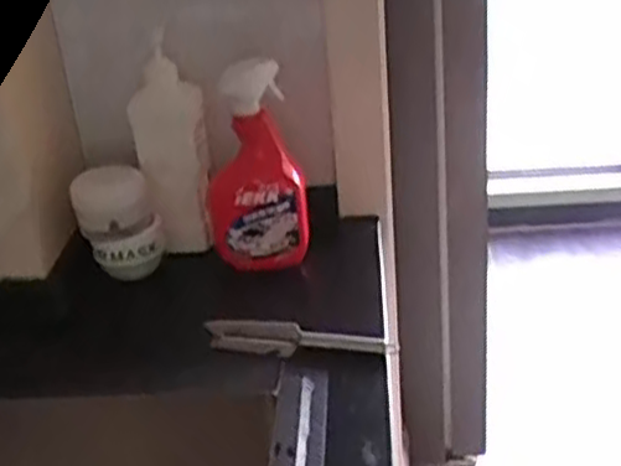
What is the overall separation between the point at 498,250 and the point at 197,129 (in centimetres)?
144.9

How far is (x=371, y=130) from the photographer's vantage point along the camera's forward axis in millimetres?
1068

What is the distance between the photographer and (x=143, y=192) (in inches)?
39.20

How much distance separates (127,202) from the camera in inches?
38.53

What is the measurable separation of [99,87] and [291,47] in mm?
234

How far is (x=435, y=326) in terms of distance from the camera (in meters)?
1.544

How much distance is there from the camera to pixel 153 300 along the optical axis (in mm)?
1049

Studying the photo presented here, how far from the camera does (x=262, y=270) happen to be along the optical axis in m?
1.032

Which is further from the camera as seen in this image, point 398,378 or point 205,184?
point 398,378

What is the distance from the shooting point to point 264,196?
97.8 cm

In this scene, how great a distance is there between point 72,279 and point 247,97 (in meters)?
0.298

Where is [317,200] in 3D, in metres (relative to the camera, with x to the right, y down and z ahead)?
(0.009, -0.040, 1.044)

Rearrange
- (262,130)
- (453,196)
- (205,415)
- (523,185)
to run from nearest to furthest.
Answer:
(205,415)
(262,130)
(453,196)
(523,185)

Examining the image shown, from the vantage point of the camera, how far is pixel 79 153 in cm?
107.7

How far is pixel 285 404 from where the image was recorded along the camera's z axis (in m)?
0.814

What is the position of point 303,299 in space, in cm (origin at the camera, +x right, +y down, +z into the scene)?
(-0.9, 8.2, 106.2)

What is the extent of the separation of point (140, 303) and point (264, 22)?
37.2cm

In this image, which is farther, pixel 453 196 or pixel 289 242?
pixel 453 196

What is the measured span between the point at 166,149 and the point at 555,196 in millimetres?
1280

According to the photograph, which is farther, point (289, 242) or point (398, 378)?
point (398, 378)

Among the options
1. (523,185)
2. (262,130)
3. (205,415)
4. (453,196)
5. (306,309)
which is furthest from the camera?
(523,185)

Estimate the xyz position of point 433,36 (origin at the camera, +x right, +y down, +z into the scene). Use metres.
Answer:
(0.186, -0.298, 1.308)

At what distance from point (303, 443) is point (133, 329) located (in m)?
0.344
